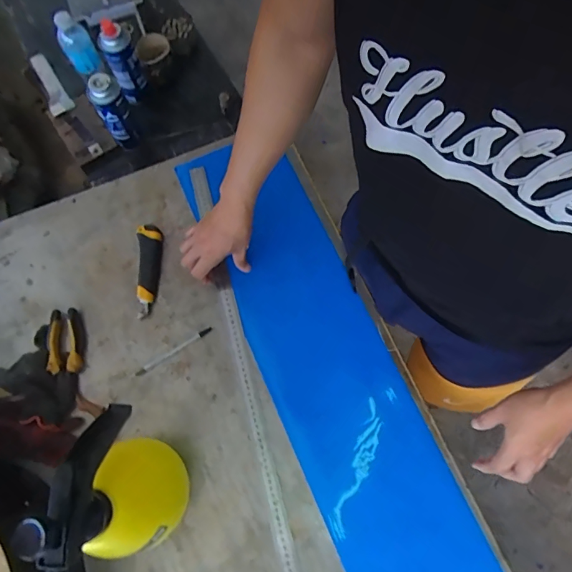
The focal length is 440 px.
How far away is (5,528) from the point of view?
1.771 feet

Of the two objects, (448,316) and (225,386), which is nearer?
(448,316)

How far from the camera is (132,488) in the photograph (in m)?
0.496

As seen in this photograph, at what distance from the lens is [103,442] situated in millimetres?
460

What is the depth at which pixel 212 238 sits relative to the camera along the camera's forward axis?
2.170 ft

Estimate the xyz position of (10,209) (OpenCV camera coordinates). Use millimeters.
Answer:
(-965, -268, 1542)

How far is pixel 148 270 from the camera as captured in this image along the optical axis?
73.8 cm

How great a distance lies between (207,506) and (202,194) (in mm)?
512

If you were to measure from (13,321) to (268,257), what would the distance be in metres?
0.441

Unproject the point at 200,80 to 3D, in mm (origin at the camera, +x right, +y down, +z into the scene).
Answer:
(-209, -505, 1081)

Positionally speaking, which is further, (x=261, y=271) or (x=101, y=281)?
(x=261, y=271)

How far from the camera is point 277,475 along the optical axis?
64.7cm

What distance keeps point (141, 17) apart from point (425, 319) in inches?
39.67

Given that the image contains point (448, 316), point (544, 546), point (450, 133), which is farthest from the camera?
point (544, 546)

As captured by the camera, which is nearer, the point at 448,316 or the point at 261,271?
the point at 448,316

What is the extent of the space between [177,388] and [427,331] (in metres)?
0.387

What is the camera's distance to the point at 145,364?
0.698 meters

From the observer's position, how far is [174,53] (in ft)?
3.438

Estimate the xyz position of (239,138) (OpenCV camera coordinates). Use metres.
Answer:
(-0.062, -0.198, 0.588)

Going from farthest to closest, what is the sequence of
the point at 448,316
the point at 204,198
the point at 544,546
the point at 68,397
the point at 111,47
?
1. the point at 544,546
2. the point at 111,47
3. the point at 204,198
4. the point at 68,397
5. the point at 448,316

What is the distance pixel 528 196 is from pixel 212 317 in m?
0.529

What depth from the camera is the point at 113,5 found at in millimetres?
1028

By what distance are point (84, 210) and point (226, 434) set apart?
464 mm
